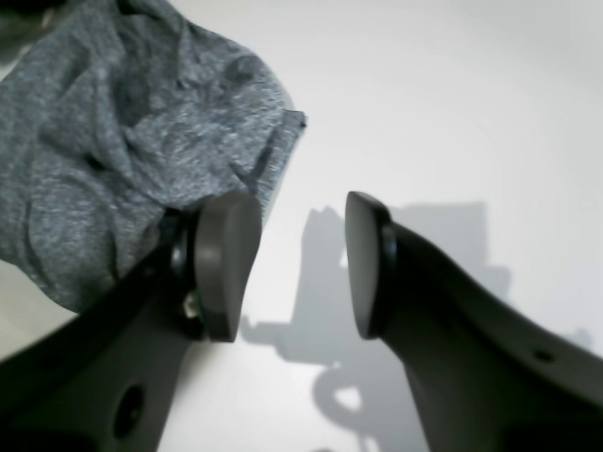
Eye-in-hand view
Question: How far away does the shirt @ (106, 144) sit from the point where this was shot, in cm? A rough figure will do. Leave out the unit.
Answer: 20

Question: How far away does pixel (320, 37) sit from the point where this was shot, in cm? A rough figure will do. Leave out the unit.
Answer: 27

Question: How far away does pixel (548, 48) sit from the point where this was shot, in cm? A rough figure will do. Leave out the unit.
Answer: 24

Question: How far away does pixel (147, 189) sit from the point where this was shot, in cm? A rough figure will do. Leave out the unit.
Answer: 20

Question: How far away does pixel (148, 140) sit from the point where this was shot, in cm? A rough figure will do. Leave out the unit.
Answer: 20

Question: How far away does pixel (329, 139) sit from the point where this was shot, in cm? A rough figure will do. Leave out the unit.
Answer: 25

